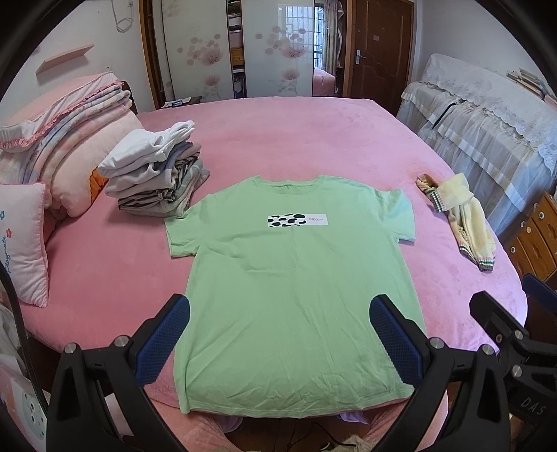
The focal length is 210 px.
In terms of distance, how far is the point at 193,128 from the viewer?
19.83 inches

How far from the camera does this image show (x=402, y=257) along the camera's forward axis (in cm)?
40.9

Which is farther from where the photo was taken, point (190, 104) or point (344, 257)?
point (190, 104)

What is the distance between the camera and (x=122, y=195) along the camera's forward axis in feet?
1.51

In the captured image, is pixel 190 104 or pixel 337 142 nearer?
pixel 337 142

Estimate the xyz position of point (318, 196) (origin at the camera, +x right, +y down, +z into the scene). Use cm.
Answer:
(10.7, -10.1, 54.1)

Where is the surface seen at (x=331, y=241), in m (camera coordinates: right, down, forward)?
(0.115, 0.011, 0.449)

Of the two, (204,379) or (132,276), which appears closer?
(204,379)

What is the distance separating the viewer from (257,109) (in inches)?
44.42

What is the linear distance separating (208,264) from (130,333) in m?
0.22

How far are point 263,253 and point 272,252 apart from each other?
18 mm

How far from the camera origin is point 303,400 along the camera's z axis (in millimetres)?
268

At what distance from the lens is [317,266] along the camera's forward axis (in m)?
0.41

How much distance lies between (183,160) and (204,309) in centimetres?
41.1

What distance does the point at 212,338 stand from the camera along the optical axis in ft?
1.05

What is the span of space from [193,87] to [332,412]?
2.59 m

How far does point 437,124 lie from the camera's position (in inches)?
42.86

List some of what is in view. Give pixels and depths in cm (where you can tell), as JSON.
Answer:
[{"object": "pink bed", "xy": [313, 139], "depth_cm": 79.1}, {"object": "small pink cushion", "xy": [24, 240]}, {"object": "light green T-shirt", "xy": [296, 278], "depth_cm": 39.6}]
